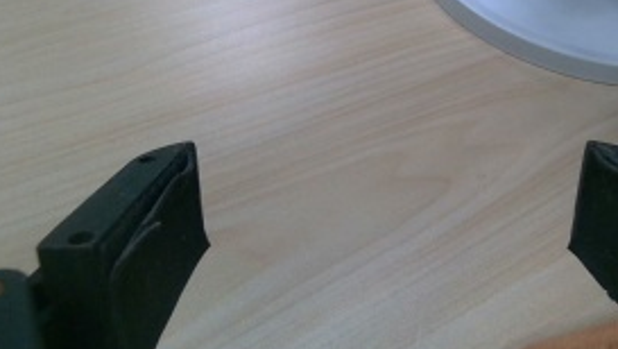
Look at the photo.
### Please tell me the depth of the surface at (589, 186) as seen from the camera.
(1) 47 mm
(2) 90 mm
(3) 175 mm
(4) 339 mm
2

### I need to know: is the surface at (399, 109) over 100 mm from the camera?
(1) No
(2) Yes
2

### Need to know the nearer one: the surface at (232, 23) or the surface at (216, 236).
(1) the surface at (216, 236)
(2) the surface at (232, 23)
1

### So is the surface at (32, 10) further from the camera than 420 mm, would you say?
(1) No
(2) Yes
1

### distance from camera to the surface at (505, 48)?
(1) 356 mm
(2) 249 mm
2

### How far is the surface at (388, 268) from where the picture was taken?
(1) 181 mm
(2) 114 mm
1

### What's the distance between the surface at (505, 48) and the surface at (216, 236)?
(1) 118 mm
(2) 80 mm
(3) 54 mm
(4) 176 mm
4

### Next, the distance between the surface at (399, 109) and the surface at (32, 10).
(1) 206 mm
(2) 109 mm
1

